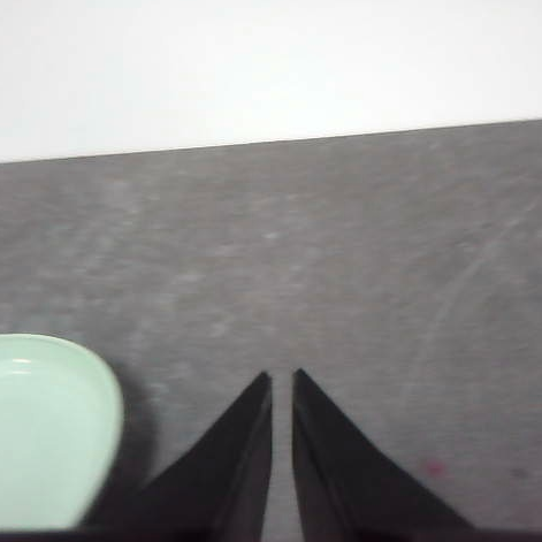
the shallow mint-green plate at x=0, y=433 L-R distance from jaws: 15.8cm left
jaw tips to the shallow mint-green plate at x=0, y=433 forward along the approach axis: 13.6cm
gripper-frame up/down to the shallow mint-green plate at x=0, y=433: 12.4cm down
